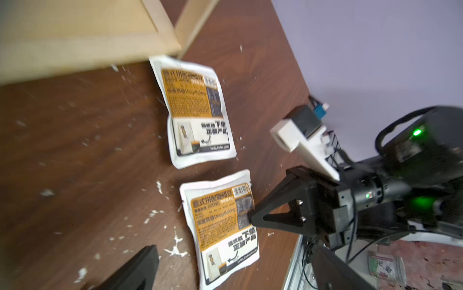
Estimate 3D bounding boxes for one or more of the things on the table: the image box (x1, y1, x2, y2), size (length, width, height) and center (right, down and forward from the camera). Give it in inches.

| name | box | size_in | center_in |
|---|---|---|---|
| white coffee packet | [149, 56, 236, 169] | [4.5, 3.4, 0.8] | [-1.7, -1.4, 8.0] |

